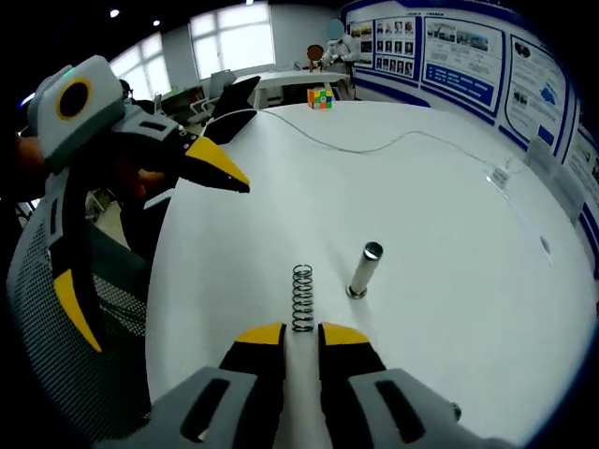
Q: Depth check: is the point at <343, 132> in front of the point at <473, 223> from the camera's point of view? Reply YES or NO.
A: NO
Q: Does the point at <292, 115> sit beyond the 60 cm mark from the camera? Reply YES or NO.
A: NO
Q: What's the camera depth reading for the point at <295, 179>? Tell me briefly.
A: About 25.0 cm from the camera.
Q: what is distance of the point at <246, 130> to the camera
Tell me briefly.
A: About 39.2 cm.
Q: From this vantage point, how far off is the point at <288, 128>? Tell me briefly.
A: About 37.6 cm from the camera.
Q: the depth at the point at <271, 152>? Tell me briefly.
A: Roughly 30.5 cm.
